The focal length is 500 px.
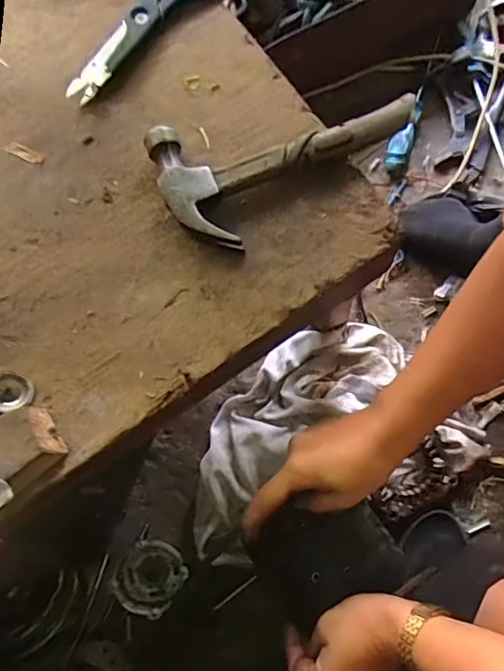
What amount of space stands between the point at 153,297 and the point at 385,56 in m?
0.595

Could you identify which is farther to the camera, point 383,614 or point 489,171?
point 489,171

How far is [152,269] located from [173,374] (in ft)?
0.276

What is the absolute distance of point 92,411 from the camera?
0.380 metres

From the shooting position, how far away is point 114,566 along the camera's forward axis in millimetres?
651

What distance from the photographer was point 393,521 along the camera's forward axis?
23.89 inches

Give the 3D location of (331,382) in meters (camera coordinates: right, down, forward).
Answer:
(0.107, 0.064, 0.661)

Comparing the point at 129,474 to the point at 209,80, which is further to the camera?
the point at 129,474

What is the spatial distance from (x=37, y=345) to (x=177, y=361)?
105 mm

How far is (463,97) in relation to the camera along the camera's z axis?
29.41 inches

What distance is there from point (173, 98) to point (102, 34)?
3.26 inches

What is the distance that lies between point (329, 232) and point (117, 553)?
1.658 feet

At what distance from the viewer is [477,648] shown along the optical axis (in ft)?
1.042

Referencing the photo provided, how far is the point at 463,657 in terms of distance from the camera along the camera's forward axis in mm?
316

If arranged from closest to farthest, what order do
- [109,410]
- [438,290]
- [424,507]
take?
[109,410] < [424,507] < [438,290]

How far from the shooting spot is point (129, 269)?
404mm

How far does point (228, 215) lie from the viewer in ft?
1.329

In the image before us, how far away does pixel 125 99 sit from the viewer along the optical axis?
44.0 cm

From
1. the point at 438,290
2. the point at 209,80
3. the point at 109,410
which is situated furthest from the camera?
the point at 438,290

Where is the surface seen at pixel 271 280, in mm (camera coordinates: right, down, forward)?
(16, -41, 388)

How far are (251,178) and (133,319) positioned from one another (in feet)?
0.456

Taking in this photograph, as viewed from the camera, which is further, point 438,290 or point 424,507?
point 438,290

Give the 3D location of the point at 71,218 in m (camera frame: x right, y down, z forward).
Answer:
(-0.138, -0.090, 0.419)
